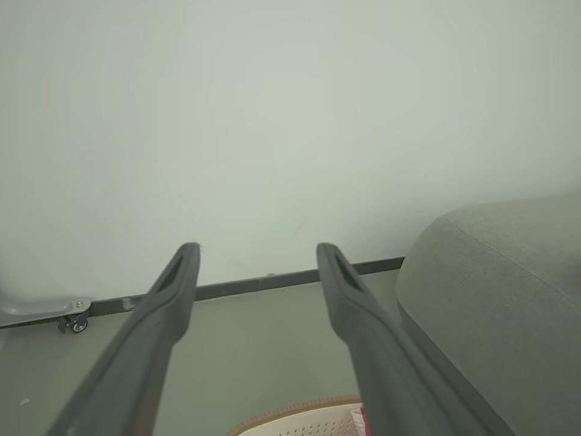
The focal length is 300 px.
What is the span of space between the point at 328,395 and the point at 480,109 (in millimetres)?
818

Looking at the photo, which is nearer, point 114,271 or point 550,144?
point 114,271

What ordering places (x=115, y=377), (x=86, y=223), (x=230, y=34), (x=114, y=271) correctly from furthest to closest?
1. (x=114, y=271)
2. (x=86, y=223)
3. (x=230, y=34)
4. (x=115, y=377)

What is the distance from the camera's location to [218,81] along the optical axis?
60.6cm

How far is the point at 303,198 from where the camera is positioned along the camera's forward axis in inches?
31.16

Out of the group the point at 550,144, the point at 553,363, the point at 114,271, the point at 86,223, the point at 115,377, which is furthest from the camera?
the point at 550,144

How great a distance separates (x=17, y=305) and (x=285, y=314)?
0.68 metres

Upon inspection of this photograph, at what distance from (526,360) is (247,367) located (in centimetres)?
51.8

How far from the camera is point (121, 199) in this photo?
25.33 inches

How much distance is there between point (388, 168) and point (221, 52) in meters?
0.51

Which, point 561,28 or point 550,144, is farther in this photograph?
point 550,144

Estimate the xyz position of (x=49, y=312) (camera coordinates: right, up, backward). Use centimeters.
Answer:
(-58.2, -22.7, -63.6)

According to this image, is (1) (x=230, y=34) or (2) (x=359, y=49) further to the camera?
(2) (x=359, y=49)

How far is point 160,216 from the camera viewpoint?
0.69 m

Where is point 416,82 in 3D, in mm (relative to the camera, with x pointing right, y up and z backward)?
(297, 324, -731)

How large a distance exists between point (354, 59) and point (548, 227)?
499 mm

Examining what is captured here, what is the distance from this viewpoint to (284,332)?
761 millimetres

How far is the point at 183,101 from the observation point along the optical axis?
60.1cm

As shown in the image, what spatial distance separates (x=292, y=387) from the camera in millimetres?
626

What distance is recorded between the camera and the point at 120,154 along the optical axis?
604 millimetres

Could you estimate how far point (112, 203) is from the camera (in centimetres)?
64.0

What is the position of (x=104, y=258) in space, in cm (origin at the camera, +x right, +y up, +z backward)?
(-46.6, -10.2, -68.8)

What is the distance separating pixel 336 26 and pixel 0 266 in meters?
0.93
